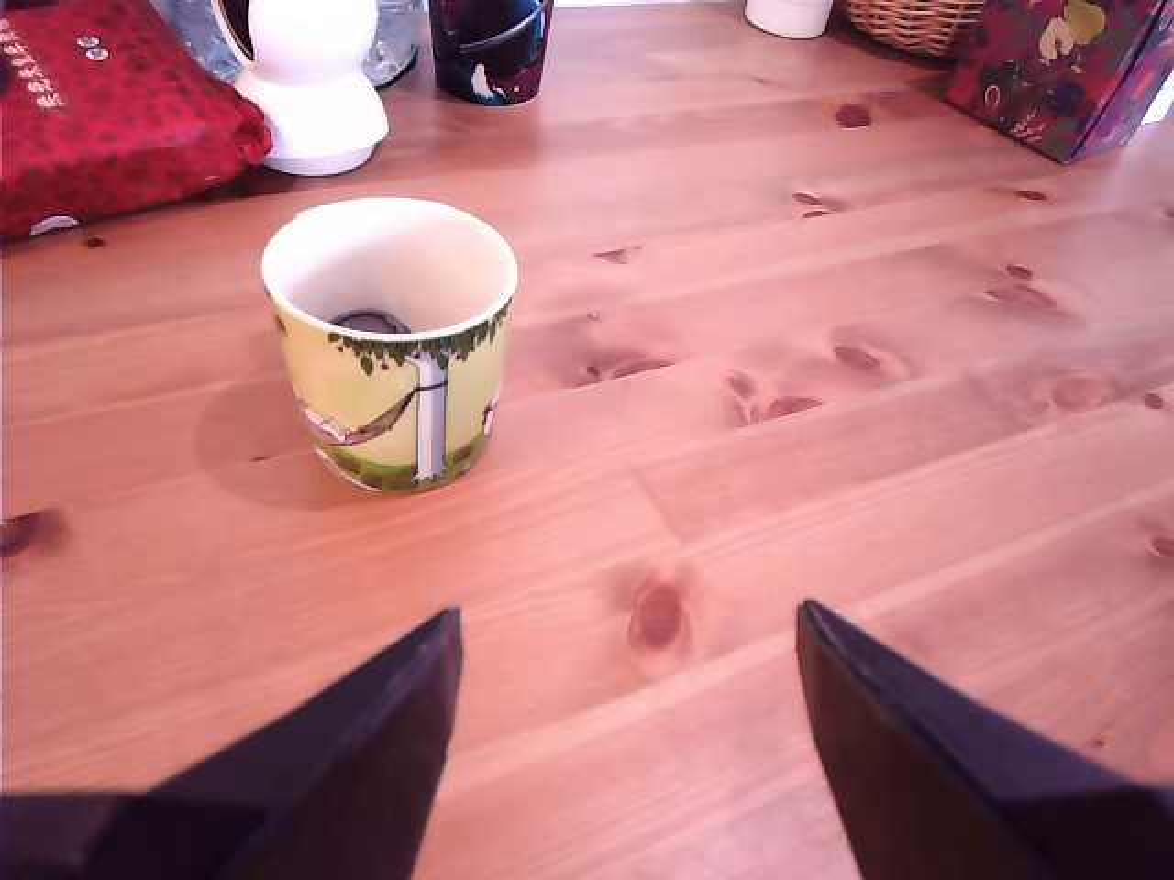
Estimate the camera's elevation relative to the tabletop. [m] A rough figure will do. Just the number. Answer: 0.25
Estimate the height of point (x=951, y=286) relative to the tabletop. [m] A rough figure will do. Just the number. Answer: 0.00
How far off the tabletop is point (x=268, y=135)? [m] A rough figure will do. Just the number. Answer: 0.03
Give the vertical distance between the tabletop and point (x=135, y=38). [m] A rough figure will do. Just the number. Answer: 0.05
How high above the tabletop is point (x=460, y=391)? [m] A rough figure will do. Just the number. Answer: 0.05
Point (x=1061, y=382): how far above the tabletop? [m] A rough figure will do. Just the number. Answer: 0.00
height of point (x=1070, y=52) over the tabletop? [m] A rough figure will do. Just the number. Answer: 0.07
